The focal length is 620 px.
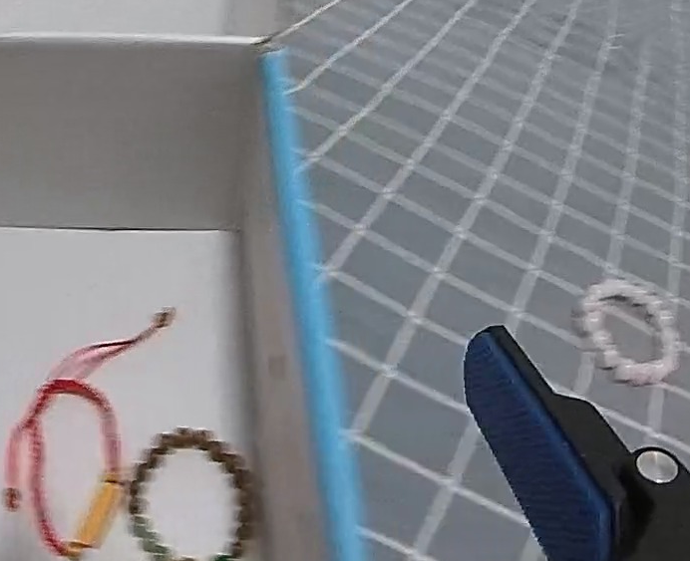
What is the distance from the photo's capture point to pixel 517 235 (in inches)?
15.00

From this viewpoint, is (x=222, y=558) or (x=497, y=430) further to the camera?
(x=222, y=558)

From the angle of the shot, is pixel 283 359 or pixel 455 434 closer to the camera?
pixel 283 359

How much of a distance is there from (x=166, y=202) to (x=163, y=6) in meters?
0.21

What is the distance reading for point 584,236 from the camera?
1.300 feet

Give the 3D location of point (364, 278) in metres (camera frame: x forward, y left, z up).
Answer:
(0.329, -0.010, 0.001)

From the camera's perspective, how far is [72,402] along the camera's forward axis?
250mm

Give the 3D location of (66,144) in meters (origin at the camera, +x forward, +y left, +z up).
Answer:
(0.252, 0.125, 0.059)

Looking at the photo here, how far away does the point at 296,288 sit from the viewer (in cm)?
17.6

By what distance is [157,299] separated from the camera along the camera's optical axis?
0.29m

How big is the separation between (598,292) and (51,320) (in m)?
0.31

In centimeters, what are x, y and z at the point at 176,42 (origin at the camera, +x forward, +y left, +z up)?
(22.1, 6.5, 9.3)

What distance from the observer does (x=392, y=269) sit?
0.34 meters

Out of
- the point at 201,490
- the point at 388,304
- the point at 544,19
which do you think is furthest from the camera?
the point at 544,19

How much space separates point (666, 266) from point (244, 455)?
1.028 feet

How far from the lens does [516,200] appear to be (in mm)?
402

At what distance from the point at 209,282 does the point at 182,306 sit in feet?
0.06

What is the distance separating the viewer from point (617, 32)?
24.55 inches

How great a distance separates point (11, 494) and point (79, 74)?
0.593 ft

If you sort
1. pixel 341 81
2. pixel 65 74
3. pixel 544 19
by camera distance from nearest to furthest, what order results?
pixel 65 74
pixel 341 81
pixel 544 19

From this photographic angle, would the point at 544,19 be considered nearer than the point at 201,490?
No

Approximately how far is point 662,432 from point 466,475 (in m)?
0.12

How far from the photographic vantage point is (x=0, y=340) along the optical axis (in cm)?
25.6
